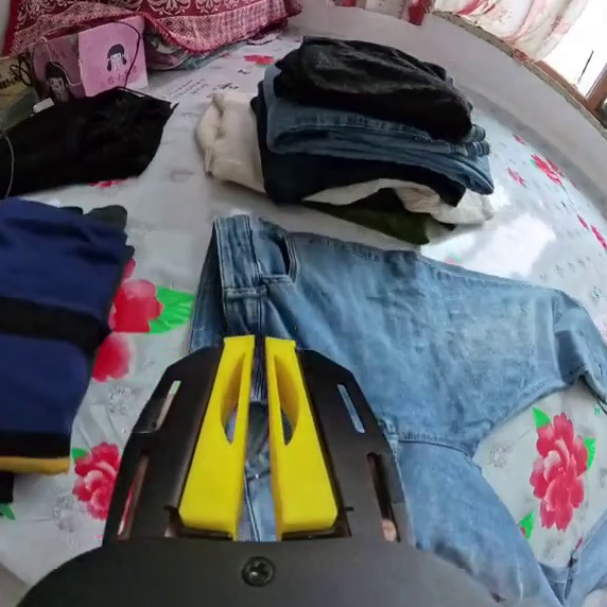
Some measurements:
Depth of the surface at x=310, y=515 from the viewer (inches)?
2.3 inches
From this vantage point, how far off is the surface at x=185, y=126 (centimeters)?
61.1 centimeters
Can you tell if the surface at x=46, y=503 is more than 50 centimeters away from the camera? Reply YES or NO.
NO
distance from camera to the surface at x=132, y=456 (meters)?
0.063 meters
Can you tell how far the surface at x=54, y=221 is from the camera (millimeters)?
305 millimeters
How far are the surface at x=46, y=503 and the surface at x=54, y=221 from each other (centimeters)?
36.3 centimeters
